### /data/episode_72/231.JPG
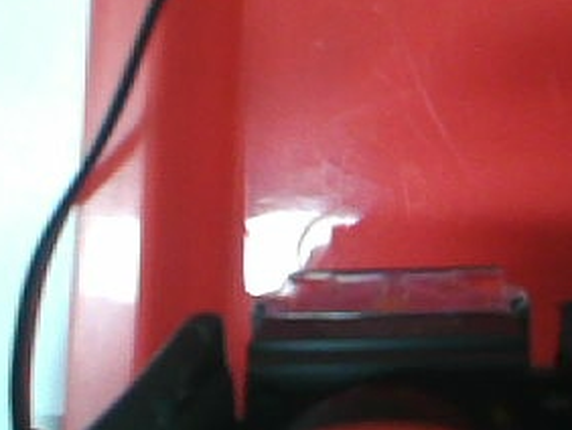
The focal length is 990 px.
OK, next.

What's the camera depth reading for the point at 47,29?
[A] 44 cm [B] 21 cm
B
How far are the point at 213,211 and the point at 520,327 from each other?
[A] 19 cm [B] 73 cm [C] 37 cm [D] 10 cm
D
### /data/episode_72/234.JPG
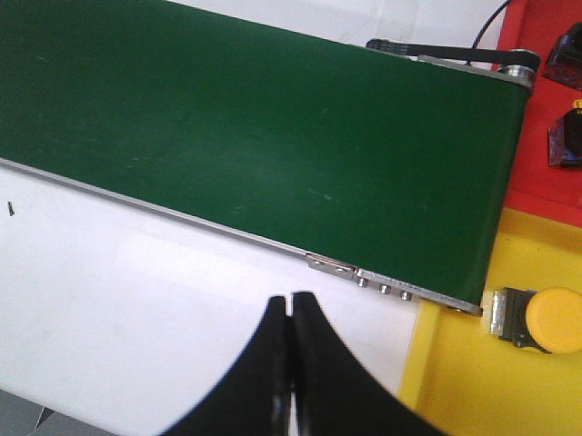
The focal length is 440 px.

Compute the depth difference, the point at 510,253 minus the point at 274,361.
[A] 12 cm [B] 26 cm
B
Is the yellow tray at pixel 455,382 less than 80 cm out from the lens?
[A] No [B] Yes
B
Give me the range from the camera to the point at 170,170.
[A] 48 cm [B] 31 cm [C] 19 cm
B
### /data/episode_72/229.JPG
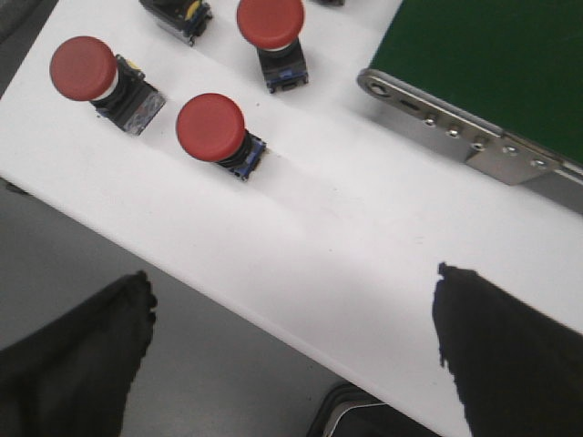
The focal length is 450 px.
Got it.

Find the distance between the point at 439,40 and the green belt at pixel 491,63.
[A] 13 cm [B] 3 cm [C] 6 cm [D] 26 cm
B
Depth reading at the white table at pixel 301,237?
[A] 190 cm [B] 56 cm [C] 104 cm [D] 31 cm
D
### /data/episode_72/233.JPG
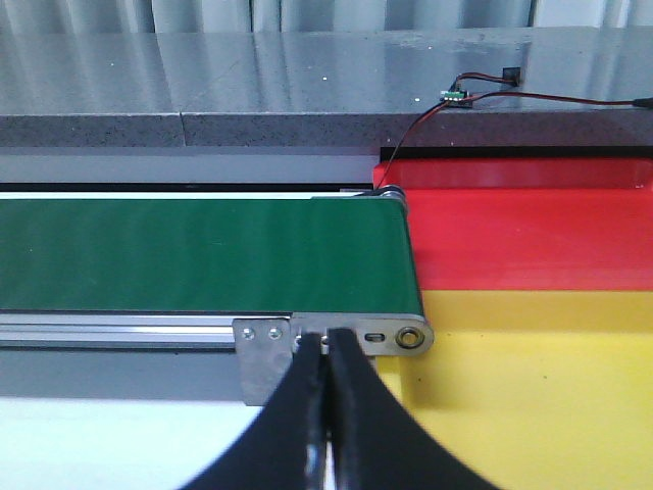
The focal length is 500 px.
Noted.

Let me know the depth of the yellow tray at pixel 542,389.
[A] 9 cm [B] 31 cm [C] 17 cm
B
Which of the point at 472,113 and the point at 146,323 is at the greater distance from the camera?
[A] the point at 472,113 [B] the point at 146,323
A
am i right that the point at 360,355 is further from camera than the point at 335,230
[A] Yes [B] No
B
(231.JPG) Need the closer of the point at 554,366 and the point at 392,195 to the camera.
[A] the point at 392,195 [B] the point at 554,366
B
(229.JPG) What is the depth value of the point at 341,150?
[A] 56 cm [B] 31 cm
B
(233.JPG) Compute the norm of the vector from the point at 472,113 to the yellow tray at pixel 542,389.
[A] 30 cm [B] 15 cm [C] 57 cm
A
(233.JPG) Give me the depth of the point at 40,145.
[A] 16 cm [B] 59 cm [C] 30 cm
B
